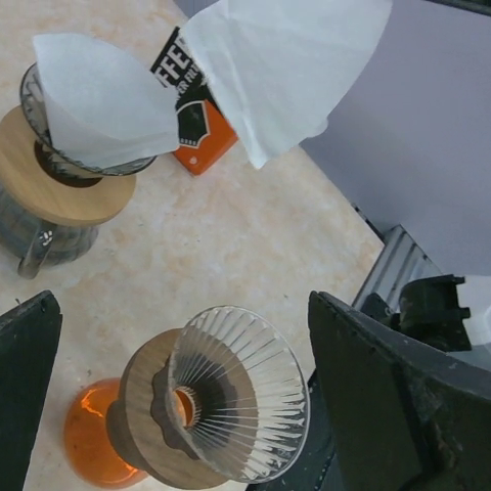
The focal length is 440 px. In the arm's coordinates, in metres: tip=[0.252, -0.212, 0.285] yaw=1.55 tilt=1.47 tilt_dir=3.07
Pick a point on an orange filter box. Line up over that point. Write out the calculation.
Orange filter box: pixel (207, 137)
Spot straight below the gripper: (26, 438)
Gap right in the image ≈ 0.139 m
Gap up in the image ≈ 0.353 m
Image right, in the arm's axes = (cos(yaw), sin(yaw)) = (cos(1.55), sin(1.55)) = (0.021, 1.000)
Image up, in the arm's axes = (-sin(yaw), cos(yaw)) = (-1.000, 0.021)
Move = gap right · image right + gap up · image up = 0.139 · (0.021, 1.000) + 0.353 · (-1.000, 0.021) = (-0.350, 0.146) m
New position = tip + move = (0.252, -0.212) + (-0.350, 0.146) = (-0.098, -0.066) m
Length of the move = √((-0.350)² + 0.146²) = 0.379 m
Lined up to begin with (within 0.02 m)? 0.379 ≥ 0.02, so no
